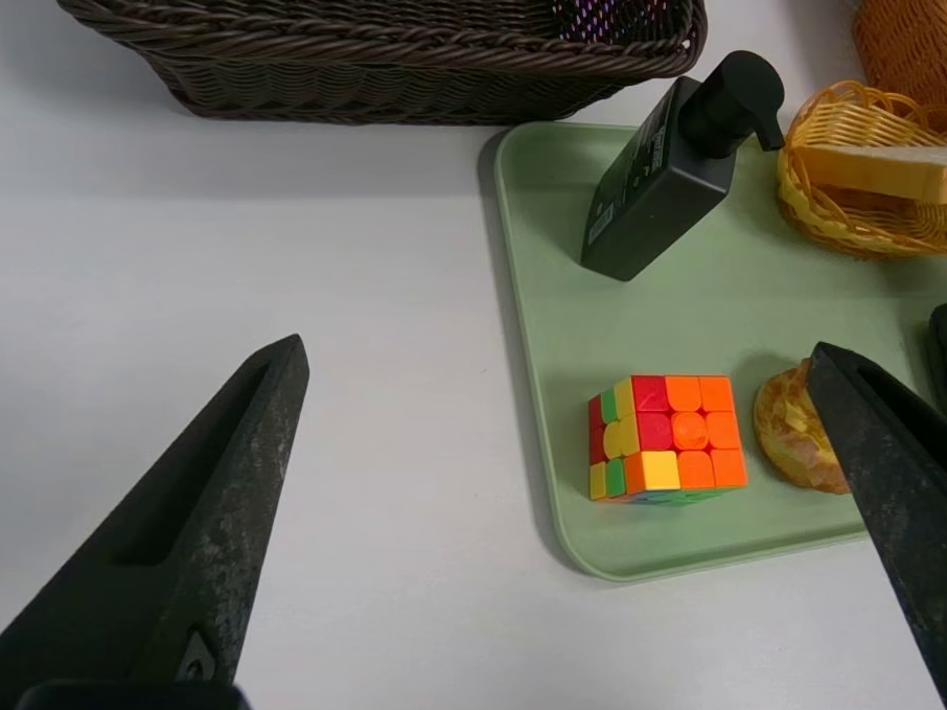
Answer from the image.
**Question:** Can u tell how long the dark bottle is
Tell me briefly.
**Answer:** I make the dark bottle about 5.2 inches.

